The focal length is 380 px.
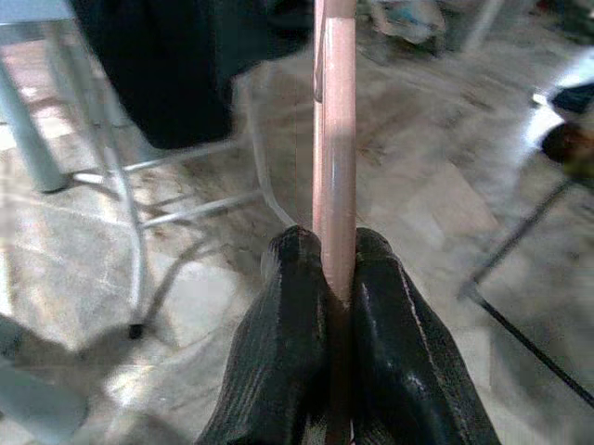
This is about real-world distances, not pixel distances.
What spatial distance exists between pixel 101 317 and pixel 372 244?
916 millimetres

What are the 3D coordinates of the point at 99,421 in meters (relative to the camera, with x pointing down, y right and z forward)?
(0.385, -0.377, 0.715)

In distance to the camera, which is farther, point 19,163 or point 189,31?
point 19,163

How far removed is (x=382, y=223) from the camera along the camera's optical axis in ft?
3.727

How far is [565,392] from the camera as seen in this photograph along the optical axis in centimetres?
84.4

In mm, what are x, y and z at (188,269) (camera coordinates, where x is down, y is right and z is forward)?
(124, -272, 944)

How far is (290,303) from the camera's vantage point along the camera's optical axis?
61 millimetres

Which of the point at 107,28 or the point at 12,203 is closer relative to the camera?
the point at 107,28

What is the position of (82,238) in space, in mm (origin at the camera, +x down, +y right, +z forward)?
(48, -560, 972)

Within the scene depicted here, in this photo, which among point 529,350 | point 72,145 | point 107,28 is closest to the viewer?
point 107,28

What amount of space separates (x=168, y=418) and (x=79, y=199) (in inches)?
26.16

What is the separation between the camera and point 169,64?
0.336 meters

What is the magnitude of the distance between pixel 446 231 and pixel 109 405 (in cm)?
98.6

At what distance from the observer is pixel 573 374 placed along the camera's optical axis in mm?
874

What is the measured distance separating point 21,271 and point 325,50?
1070mm

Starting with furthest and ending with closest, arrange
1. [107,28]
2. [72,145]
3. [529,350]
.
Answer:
1. [72,145]
2. [529,350]
3. [107,28]

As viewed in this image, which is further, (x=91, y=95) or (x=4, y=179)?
(x=4, y=179)

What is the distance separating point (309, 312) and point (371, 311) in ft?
0.035

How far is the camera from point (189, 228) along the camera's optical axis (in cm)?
102.8

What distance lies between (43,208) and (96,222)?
16.2 cm

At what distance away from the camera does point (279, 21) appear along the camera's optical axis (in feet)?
1.076

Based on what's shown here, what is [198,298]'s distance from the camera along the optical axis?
894 mm

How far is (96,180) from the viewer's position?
3.637 feet
